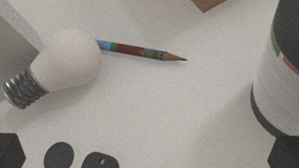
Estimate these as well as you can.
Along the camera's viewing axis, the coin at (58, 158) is 184 mm out.
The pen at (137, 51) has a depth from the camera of 206 mm.
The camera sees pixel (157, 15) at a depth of 229 mm.
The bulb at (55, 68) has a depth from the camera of 178 mm.
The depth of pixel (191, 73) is 194 mm.
